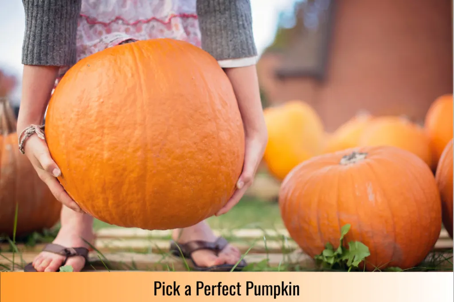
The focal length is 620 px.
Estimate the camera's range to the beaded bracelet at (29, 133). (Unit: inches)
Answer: 42.8in.
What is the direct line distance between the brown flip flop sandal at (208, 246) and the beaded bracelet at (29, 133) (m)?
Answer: Close to 0.425m.
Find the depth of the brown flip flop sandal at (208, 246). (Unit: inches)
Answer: The depth is 50.2in.
